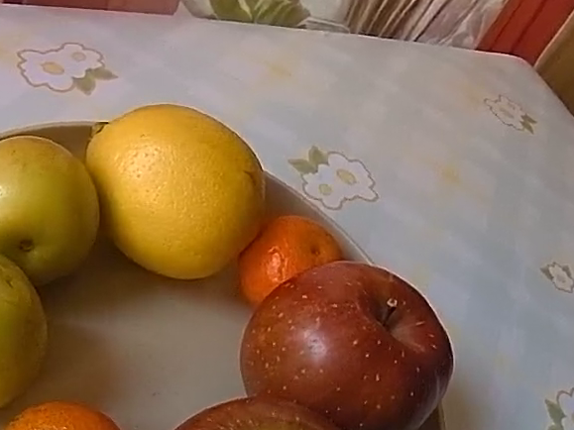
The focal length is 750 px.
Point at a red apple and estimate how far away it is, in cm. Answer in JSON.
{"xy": [345, 340], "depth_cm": 20.2}
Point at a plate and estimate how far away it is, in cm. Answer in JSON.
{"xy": [147, 349], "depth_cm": 24.0}
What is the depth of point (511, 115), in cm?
46.9
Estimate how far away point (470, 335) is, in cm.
31.7
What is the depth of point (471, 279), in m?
0.341
